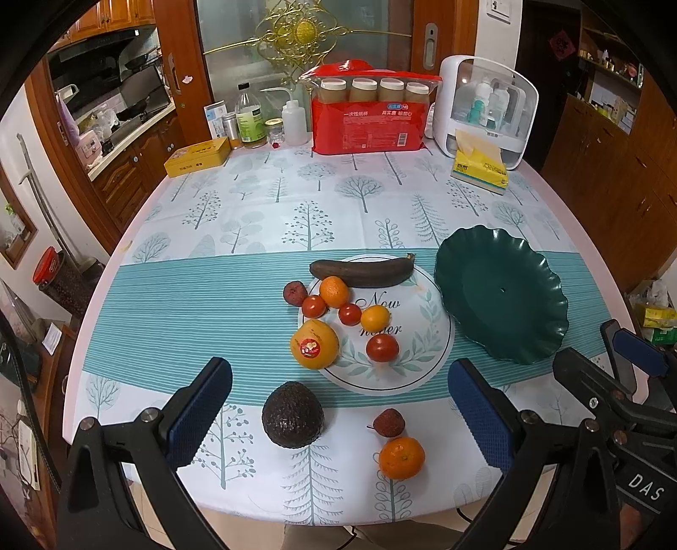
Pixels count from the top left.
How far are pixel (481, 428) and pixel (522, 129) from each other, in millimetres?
Approximately 745 millimetres.
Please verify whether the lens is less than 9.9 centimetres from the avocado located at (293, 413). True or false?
false
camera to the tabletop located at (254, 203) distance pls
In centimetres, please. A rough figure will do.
It's about 47 centimetres away.
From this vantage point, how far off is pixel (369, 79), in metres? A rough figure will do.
Its depth is about 0.43 metres.
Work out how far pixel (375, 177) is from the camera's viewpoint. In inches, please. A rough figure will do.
It's about 20 inches away.
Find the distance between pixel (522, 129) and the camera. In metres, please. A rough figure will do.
I'd say 0.46 metres.
